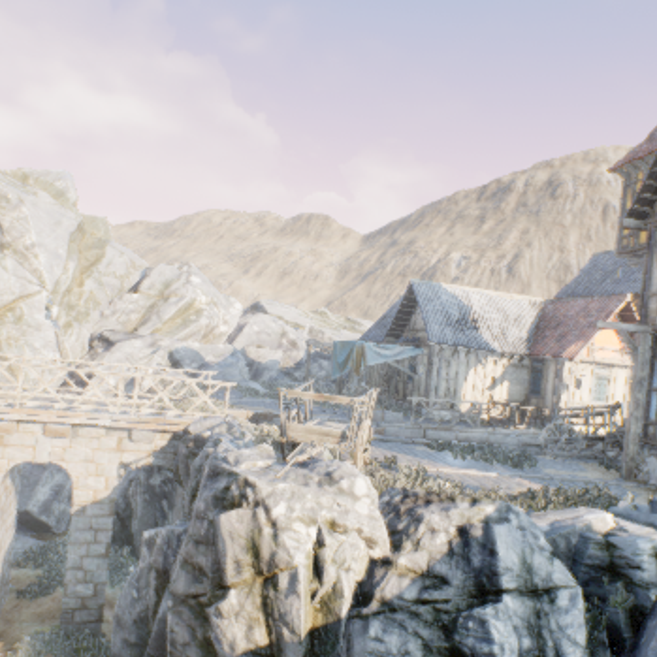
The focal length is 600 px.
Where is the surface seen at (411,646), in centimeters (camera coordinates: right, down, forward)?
(112, 433, 801)

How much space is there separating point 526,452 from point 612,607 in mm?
8832

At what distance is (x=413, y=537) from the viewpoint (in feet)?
29.8

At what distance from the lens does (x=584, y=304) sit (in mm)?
28608

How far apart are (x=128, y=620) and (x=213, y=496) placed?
5610mm

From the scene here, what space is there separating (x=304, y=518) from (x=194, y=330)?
29.1m

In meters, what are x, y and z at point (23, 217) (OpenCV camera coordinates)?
(-17.89, -6.43, 35.46)

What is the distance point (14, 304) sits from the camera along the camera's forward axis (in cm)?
3263

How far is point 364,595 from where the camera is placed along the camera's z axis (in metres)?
8.80

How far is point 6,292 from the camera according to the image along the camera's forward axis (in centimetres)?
3240

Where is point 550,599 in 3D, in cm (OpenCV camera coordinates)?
(313, 384, 838)

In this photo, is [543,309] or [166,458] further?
[543,309]

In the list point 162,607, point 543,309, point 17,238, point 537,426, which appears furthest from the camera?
point 17,238

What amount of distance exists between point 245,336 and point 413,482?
1166 inches

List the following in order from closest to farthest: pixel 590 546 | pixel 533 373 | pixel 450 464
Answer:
pixel 590 546, pixel 450 464, pixel 533 373

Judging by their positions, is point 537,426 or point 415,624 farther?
point 537,426

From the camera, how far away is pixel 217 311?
3945 centimetres

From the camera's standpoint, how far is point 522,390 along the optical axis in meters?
29.0

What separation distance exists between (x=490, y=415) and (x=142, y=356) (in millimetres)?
19279

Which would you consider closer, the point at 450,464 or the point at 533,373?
the point at 450,464

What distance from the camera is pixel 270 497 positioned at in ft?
31.9

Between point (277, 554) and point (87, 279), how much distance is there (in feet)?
106

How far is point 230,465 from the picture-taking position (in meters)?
11.4
